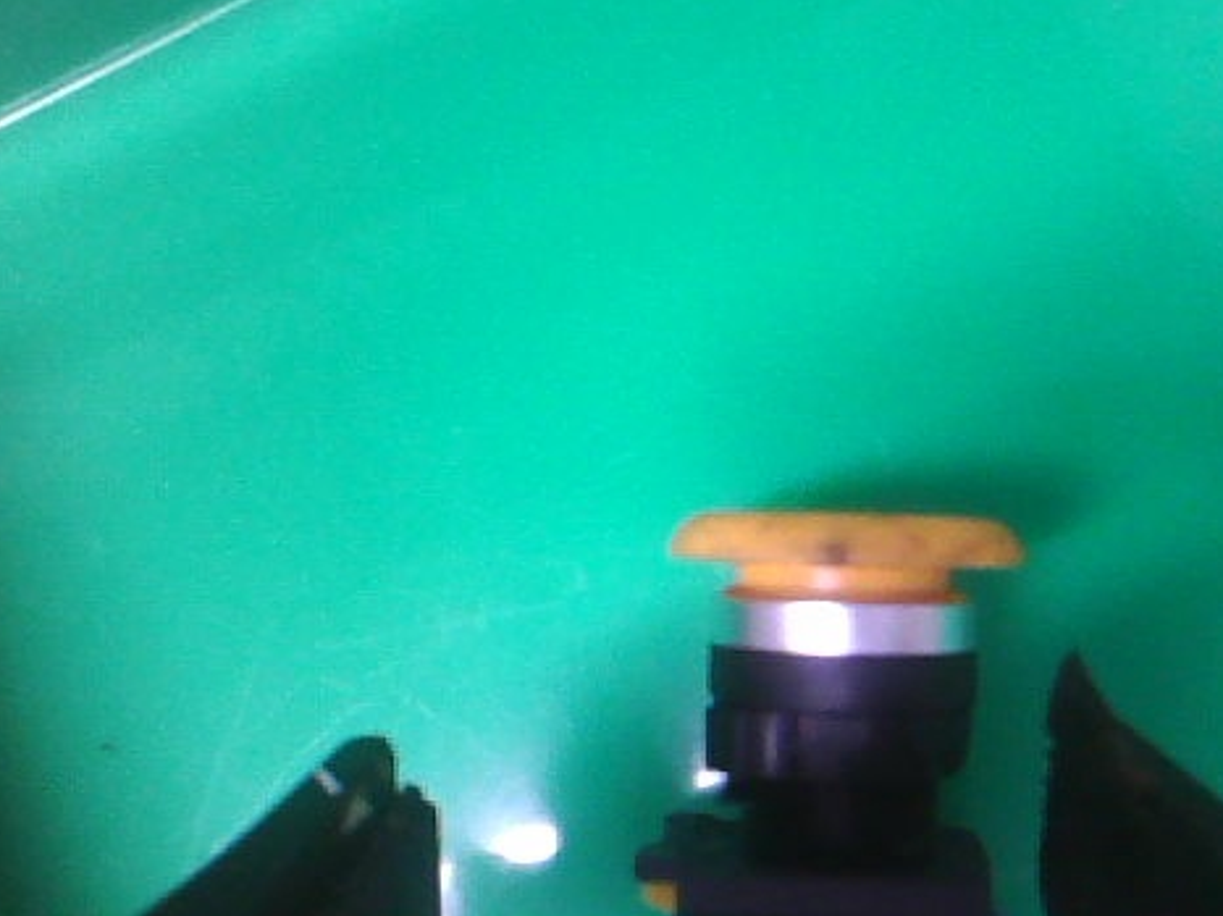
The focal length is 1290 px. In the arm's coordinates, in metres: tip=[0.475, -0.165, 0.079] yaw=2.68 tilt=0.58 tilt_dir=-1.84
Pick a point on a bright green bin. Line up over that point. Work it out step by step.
Bright green bin: pixel (373, 242)
Spot straight below the gripper: (738, 823)
Error right in the picture ≈ -0.048 m
Error up in the picture ≈ 0.069 m
Picture right, in the arm's axes = (cos(yaw), sin(yaw)) = (cos(2.68), sin(2.68)) = (-0.895, 0.445)
Picture up, in the arm's axes = (-sin(yaw), cos(yaw)) = (-0.445, -0.895)
Move = error right * picture right + error up * picture up = -0.048 * (-0.895, 0.445) + 0.069 * (-0.445, -0.895) = (0.012, -0.083) m
Target = tip + move = (0.475, -0.165) + (0.012, -0.083) = (0.487, -0.248) m
Distance to move = sqrt(0.012^2 + (-0.083)^2) = 0.084 m
Already lined up (within 0.02 m)? 0.084 >= 0.02, so no
